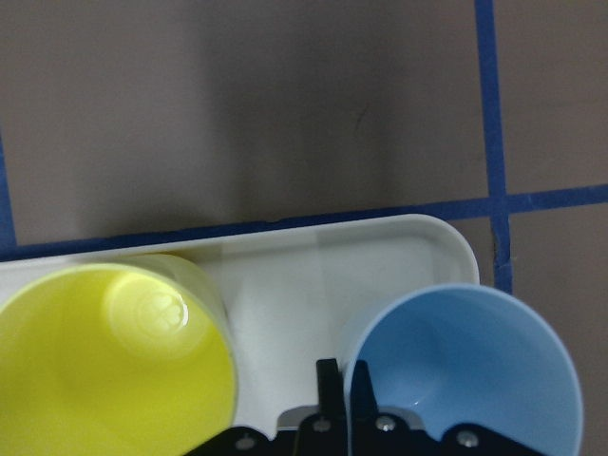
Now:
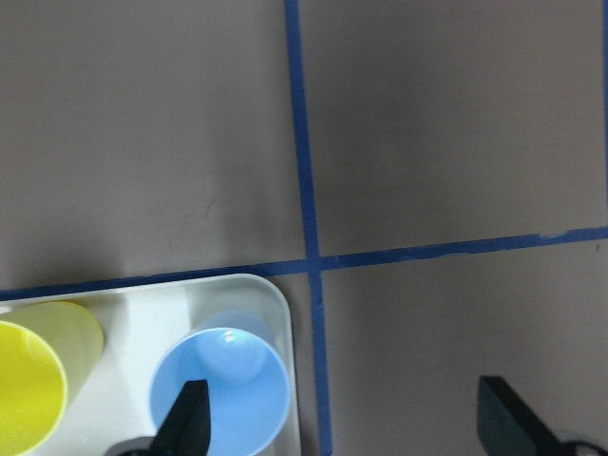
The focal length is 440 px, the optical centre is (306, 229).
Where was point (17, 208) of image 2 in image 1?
[90, 122]
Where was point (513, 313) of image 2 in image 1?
out of view
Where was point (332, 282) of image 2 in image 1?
[524, 230]
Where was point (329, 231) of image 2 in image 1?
[519, 158]
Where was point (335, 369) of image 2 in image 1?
hidden
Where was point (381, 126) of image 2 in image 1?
[590, 12]
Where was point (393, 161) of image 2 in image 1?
[606, 60]
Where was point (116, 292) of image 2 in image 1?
[232, 243]
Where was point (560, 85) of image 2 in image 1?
out of view
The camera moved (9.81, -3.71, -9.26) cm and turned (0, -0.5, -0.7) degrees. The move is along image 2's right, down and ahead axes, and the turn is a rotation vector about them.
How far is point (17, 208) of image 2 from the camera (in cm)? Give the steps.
Same point in image 1: (90, 122)
Lens distortion: small
With the camera's turn undone = (90, 122) rotated by (0, 0.5, 0.7) degrees = (96, 120)
Shift in y = 120 - 208 = -88 px
Pixels from centre = 120 - 229 = -109 px
Depth = (focal length * move down - pixels from centre * move ahead) / shift = (440 * (-3.71) - (-109) * (-9.26)) / (-88) = (-1632.4 - 1009.34) / (-88) = -2641.74 / (-88) = 30.0 cm
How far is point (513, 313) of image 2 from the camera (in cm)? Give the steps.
Same point in image 1: out of view, so can't triangulate
Depth by eye ~ 34.3 cm
